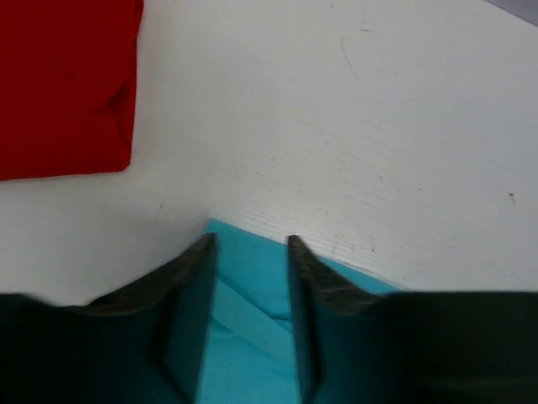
would 0.06 metres of forward travel leave the gripper short of the red t-shirt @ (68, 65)
Return a boolean. Answer: True
Checking alignment with the red t-shirt: does the arm go left or right? Tell me briefly. Answer: Left for the red t-shirt.
